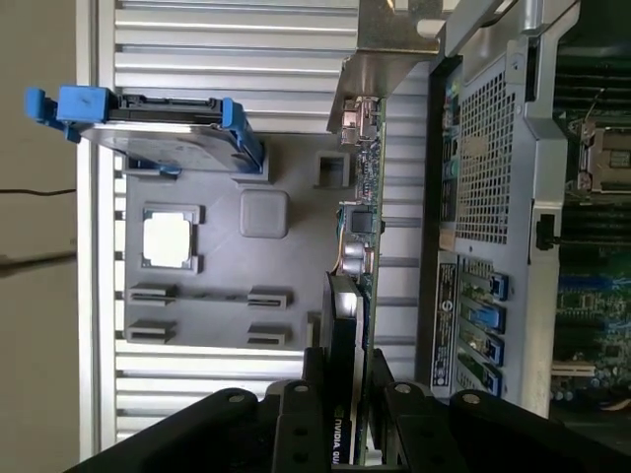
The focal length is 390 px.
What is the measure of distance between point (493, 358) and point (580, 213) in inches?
7.95

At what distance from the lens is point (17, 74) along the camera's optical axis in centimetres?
119.5

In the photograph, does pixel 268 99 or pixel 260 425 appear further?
pixel 268 99

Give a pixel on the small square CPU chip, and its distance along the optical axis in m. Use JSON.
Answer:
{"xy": [169, 239], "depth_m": 0.355}

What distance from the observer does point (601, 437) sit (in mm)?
328

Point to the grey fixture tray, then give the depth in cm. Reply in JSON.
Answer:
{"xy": [238, 297], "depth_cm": 37.2}

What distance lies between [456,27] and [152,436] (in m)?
0.328

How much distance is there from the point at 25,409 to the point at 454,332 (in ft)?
4.812

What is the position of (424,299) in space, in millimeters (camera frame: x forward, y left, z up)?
(365, -101, -55)

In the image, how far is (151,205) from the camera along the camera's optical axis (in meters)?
0.364

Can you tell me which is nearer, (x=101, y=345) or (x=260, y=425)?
(x=260, y=425)

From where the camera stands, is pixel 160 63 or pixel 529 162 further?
pixel 160 63

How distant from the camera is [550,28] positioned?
21.8cm

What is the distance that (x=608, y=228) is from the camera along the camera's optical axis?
0.358 m

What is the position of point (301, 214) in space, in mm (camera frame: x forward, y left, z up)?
(370, 14, 25)

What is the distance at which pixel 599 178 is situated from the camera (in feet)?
1.158

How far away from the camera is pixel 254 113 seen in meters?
0.370

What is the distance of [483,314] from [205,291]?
246mm

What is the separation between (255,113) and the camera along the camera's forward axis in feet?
1.214

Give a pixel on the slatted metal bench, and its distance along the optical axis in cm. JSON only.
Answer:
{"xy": [228, 40], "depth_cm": 36.5}
